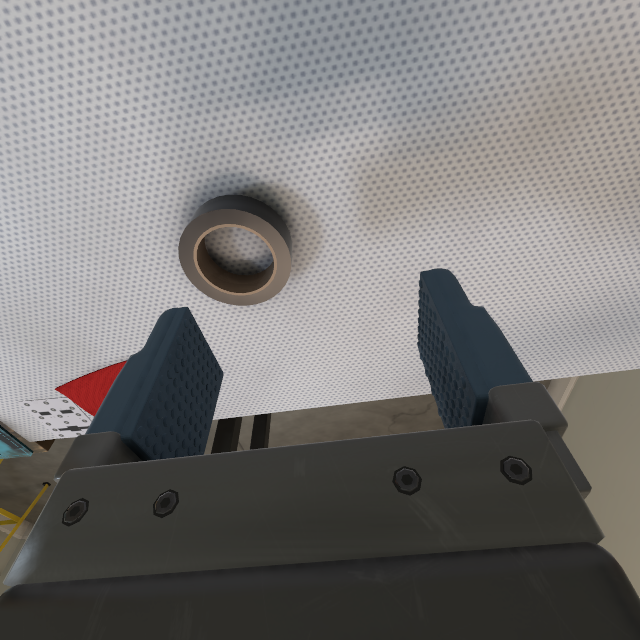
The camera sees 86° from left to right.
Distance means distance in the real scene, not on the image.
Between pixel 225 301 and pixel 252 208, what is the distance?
0.186 feet

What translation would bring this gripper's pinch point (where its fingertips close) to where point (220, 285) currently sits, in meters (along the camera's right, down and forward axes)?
(-0.052, -0.022, 0.061)

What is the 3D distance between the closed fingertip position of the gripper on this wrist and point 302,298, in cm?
9.0

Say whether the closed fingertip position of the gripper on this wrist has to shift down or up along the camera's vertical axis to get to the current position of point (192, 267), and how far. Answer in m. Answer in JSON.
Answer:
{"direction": "up", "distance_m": 0.031}

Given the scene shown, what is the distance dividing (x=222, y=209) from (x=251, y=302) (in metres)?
0.056

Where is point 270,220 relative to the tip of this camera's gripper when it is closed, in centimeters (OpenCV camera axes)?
(-2.1, -5.2, 3.8)

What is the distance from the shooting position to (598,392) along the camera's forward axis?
1.234 meters

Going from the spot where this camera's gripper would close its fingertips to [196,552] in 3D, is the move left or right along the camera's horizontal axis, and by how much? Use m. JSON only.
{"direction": "left", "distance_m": 0.016}

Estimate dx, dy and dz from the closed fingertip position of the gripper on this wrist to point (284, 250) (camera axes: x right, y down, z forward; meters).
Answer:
(-0.014, -0.039, 0.045)

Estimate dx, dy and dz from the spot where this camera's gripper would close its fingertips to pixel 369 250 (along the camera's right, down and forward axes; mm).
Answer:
(32, -43, 66)

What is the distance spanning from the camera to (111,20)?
13.1cm

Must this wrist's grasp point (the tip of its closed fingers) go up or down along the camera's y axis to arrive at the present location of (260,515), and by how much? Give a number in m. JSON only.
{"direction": "down", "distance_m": 0.030}

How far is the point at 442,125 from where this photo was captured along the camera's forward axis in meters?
0.157

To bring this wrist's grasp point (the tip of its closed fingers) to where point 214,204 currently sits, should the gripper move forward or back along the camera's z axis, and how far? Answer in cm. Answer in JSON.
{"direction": "forward", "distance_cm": 3.6}

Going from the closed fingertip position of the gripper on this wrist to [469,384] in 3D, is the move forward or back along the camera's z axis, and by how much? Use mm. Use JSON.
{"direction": "back", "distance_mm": 52}

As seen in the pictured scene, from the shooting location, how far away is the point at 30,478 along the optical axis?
6.451 feet

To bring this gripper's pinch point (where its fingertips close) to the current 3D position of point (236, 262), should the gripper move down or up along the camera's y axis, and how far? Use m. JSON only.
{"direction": "up", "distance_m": 0.037}

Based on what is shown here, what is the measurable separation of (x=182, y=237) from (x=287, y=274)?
5.5cm

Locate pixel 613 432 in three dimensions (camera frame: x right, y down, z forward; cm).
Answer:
(101.5, 38.9, 118.7)

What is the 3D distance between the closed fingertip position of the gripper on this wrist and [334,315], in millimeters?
99
